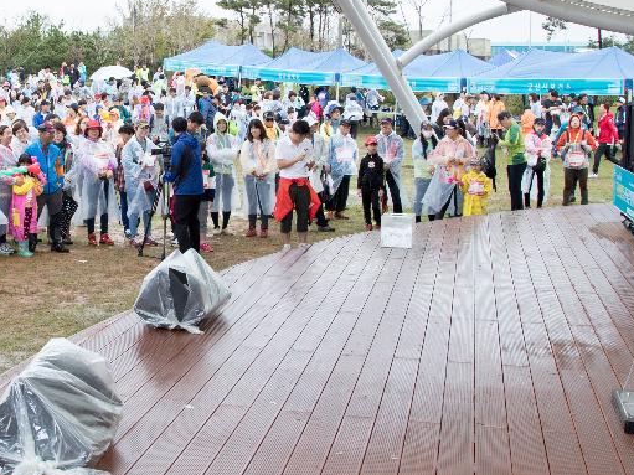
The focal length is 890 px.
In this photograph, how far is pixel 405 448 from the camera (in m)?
4.83

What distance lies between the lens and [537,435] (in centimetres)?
514

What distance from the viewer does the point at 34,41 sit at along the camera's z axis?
5035 centimetres

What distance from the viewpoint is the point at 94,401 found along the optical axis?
14.6 ft

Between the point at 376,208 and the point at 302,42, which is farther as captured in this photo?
the point at 302,42

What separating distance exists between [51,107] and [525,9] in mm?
12233

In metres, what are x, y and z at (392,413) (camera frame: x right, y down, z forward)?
(0.40, 0.98, 5.31)

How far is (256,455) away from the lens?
15.1ft

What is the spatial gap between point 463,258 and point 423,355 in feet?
12.2

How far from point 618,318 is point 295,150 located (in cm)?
581

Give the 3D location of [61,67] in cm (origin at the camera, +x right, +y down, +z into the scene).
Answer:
(-1449, -962, 4851)

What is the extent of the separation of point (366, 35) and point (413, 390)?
784cm

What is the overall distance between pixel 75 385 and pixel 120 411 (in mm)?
326

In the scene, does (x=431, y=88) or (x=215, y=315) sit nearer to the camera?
(x=215, y=315)

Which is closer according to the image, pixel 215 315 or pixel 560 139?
pixel 215 315

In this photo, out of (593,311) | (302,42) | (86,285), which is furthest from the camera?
(302,42)

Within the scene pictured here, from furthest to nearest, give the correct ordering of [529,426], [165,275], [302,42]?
[302,42] → [165,275] → [529,426]

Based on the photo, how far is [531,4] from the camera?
1099 cm

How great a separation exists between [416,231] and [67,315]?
4718 millimetres

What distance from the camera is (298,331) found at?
271 inches

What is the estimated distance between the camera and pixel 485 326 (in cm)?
737

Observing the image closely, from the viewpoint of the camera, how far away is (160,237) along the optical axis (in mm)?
13747

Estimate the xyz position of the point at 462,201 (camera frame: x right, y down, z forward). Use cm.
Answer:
(218, -59, 1442)
